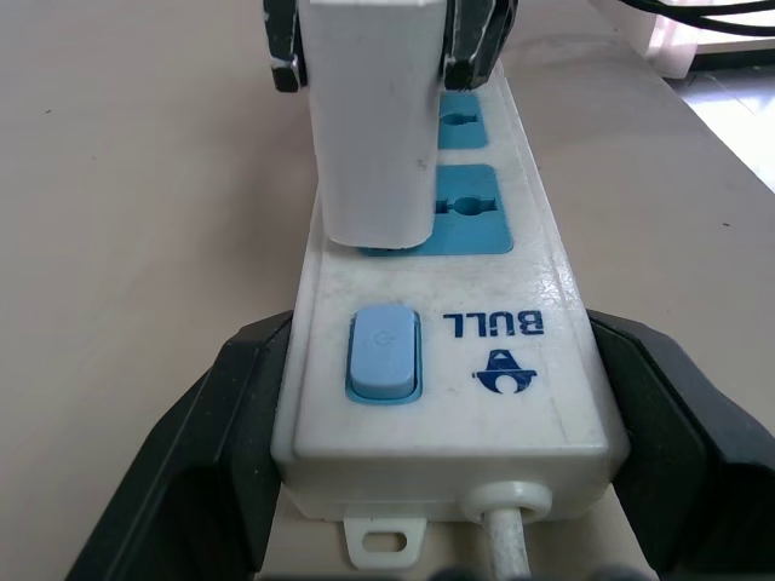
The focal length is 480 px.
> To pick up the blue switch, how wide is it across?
I'd estimate 12 mm.
